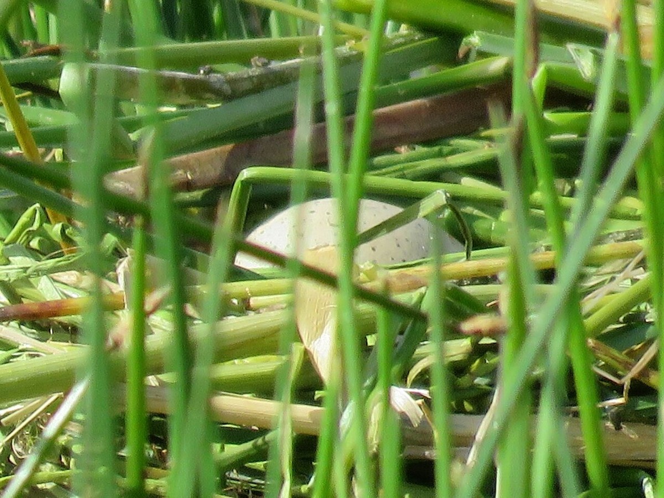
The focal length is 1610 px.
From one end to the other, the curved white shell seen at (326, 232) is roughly 0.046 meters.
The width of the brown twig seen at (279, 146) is 0.009 meters.
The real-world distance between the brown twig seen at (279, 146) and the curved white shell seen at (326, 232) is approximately 0.036 meters.
